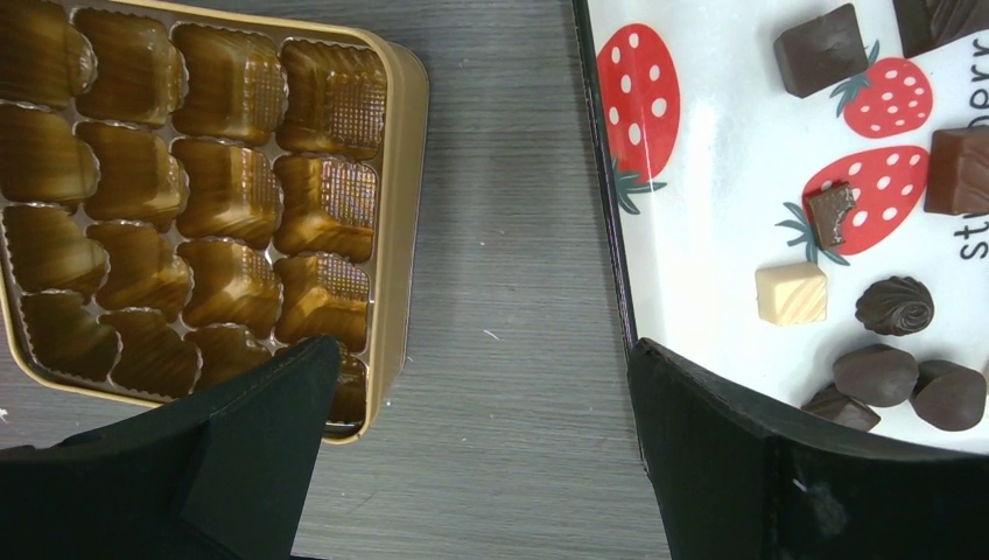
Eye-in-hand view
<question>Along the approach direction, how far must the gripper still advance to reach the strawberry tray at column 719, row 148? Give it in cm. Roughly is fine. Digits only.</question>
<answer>11</answer>
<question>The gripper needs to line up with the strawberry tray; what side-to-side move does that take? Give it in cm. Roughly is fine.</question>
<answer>right: 11</answer>
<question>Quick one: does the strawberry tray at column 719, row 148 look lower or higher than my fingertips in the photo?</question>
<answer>higher</answer>
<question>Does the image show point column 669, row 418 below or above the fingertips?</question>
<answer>below</answer>
